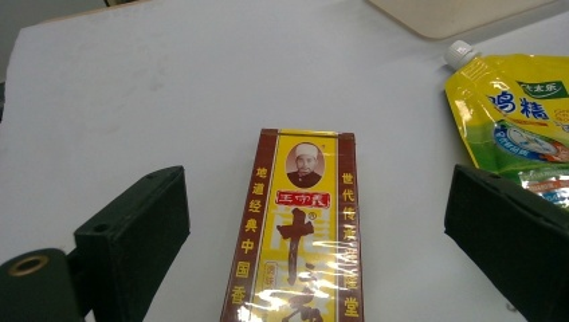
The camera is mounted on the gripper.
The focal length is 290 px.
camera range to point (475, 110) ... 20 cm
depth of point (128, 177) ... 19 cm
3D dist point (87, 36) to point (207, 40) ... 13 cm
